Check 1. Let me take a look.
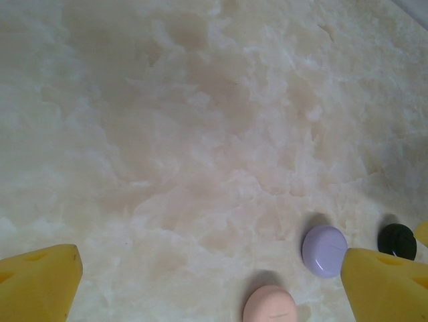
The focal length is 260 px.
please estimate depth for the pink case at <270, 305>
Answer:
20.9 cm.
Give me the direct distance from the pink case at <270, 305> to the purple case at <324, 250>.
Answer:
Estimated: 7.4 cm.
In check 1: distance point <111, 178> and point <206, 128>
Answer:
Just about 8.6 cm.
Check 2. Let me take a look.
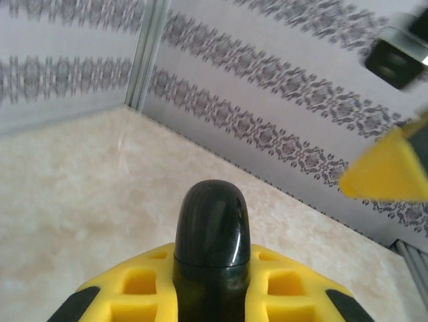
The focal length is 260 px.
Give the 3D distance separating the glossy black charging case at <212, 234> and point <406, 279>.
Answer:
It comes to 57.4 cm.
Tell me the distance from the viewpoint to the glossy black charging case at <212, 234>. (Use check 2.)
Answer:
About 6.9 cm from the camera.
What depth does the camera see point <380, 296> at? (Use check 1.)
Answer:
Looks like 7.4 cm.
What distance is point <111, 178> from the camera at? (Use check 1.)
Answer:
I'd say 18.6 cm.
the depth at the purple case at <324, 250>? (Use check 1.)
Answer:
About 24.2 cm.
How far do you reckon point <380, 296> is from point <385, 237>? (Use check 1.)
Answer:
Estimated: 27.6 cm.
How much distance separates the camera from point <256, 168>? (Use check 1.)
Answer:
It's roughly 24.1 cm from the lens.
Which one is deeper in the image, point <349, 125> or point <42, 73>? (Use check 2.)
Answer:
That would be point <349, 125>.
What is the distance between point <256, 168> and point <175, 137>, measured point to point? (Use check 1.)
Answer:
Estimated: 8.1 cm.
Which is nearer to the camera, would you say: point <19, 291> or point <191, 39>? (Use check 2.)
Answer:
Point <19, 291> is closer to the camera.
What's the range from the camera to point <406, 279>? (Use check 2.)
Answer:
Looks like 47.4 cm.
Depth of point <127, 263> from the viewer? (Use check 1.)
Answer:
I'd estimate 18.5 cm.
